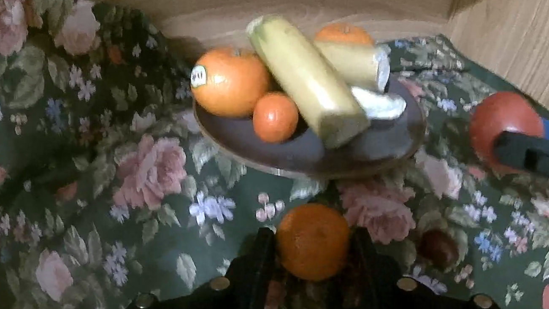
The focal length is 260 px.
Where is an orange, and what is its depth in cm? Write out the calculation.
Position in the image: (312, 234)
Edge pixels: (276, 235), (348, 247)
Span in pixels = √((348 - 276)² + (247 - 235)²) = 73 px
Actual span ≈ 3.3 cm
Distance from the camera = focal length · actual span / span in pixels = 260 · 3.3 / 73 = 11.8 cm
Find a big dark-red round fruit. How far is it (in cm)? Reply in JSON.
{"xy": [504, 110], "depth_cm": 11.2}
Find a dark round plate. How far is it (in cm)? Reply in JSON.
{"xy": [388, 143], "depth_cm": 19.3}
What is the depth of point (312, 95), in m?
0.16
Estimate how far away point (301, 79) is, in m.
0.16
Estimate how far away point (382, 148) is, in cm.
18.8
